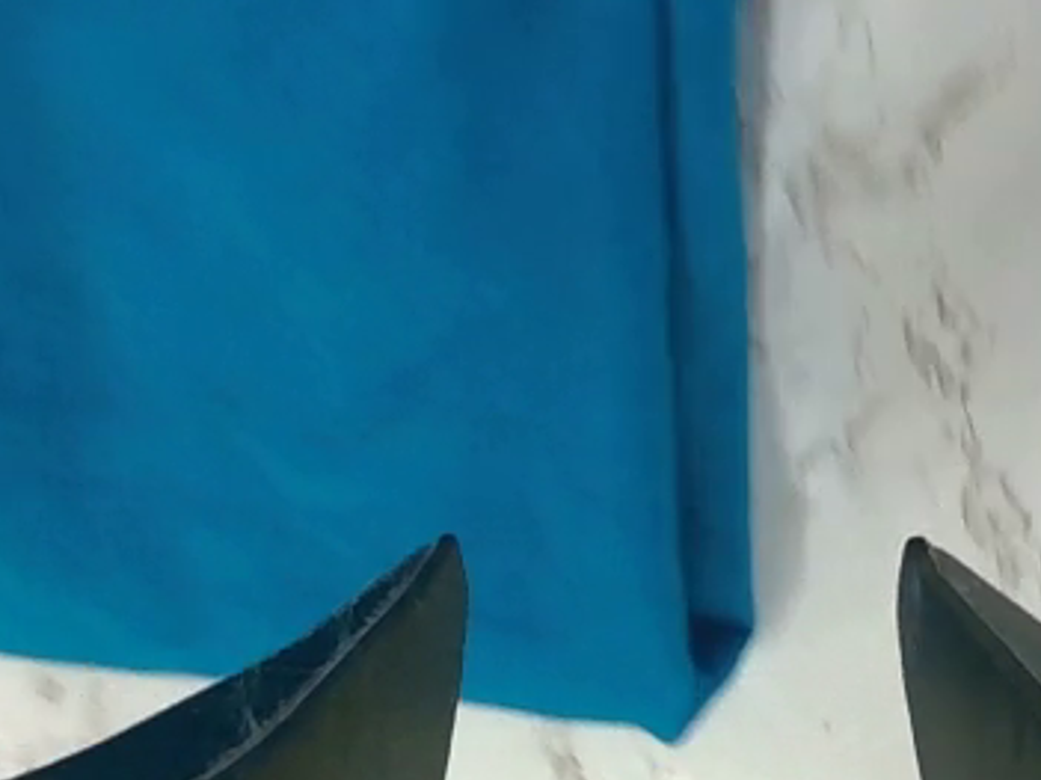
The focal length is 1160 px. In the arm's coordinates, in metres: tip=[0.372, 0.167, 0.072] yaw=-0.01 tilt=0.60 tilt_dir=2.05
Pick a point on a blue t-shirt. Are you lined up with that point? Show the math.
Blue t-shirt: at (229, 146)
Where the gripper would land, going straight down: (794, 412)
Gap right in the image ≈ -0.104 m
Gap up in the image ≈ 0.045 m
Image right, in the arm's axes = (cos(yaw), sin(yaw)) = (cos(-0.01), sin(-0.01)) = (1.000, -0.010)
Image up, in the arm's axes = (-sin(yaw), cos(yaw)) = (0.010, 1.000)
Move = gap right · image right + gap up · image up = -0.104 · (1.000, -0.010) + 0.045 · (0.010, 1.000) = (-0.104, 0.046) m
New position = tip + move = (0.372, 0.167) + (-0.104, 0.046) = (0.268, 0.213) m
Distance to move = √((-0.104)² + 0.046²) = 0.114 m
Lined up (within 0.02 m)? 0.114 ≥ 0.02, so no
